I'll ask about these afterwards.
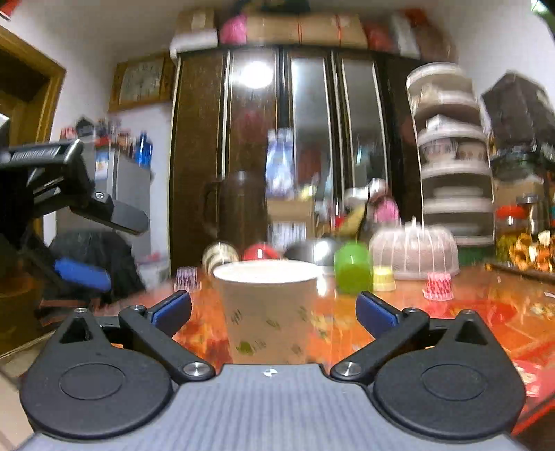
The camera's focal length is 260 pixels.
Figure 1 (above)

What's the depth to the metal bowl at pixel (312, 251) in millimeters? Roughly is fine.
611

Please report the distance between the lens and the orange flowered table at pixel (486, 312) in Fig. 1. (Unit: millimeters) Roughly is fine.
232

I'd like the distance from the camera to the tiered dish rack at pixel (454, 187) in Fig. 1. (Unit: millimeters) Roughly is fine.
565

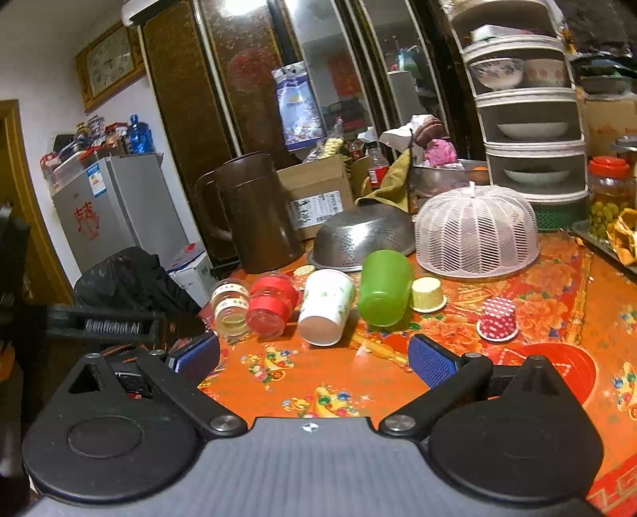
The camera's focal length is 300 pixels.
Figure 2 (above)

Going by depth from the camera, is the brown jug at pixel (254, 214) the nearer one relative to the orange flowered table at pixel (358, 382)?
No.

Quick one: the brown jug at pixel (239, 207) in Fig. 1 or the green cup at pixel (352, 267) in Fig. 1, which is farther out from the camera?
brown jug

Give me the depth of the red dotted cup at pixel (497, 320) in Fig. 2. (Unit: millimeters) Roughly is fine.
256

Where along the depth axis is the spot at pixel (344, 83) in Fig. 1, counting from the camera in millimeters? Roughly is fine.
1296

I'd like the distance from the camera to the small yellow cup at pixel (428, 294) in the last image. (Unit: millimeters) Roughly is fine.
344

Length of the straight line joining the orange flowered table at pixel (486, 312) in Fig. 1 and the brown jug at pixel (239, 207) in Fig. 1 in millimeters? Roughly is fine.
604

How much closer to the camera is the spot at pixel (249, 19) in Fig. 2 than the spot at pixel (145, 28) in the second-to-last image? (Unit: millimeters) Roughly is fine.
562

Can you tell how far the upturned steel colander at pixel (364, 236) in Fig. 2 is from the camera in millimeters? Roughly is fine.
534

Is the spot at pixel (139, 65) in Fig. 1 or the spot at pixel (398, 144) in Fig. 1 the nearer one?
spot at pixel (398, 144) in Fig. 1

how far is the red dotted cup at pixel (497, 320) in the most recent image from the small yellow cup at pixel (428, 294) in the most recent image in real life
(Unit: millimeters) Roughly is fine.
101

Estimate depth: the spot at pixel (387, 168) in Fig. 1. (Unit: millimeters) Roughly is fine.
1292

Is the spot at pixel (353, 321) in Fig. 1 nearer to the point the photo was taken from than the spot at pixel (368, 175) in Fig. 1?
Yes.

